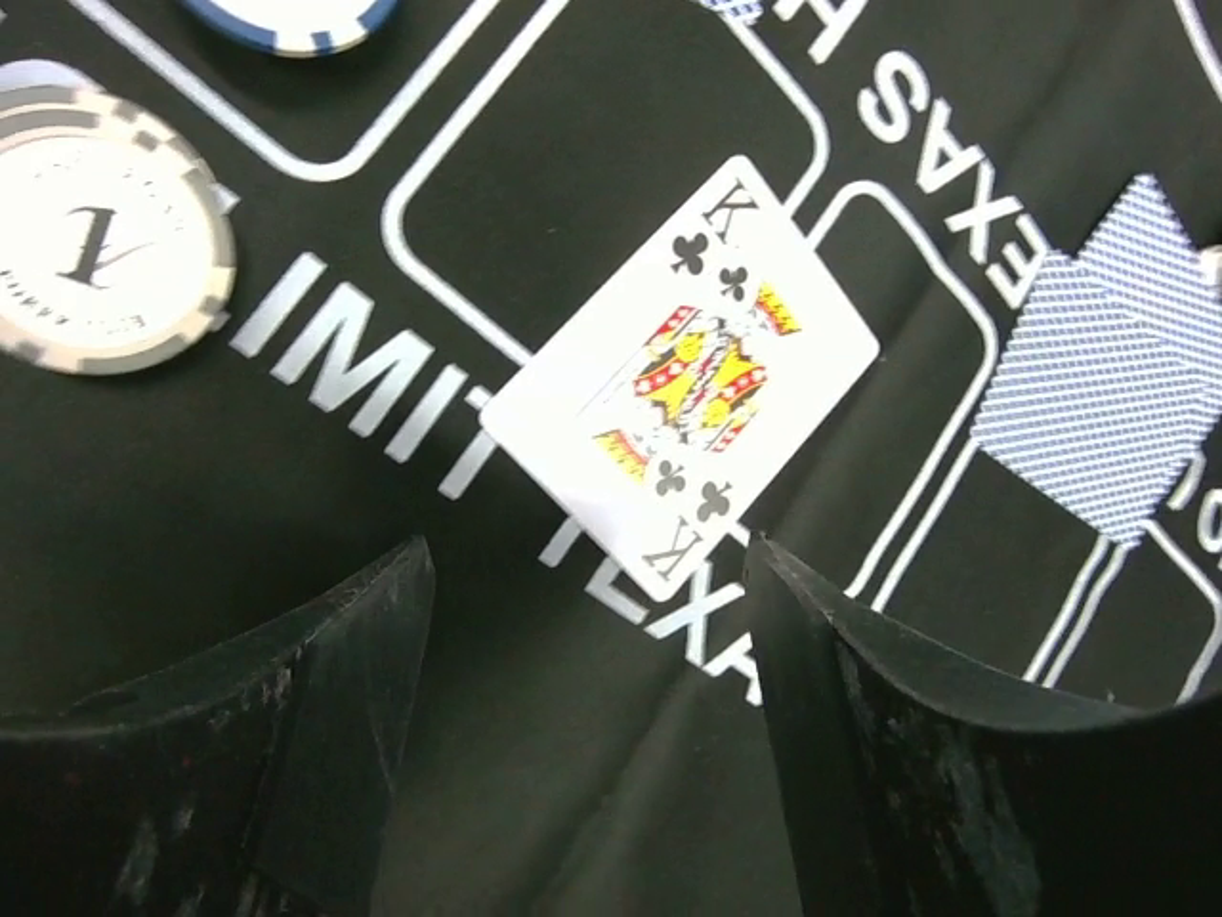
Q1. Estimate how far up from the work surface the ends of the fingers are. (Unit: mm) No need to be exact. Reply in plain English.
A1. The drop is 18 mm.

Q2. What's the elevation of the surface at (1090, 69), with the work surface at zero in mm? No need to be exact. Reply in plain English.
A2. Its height is 0 mm.

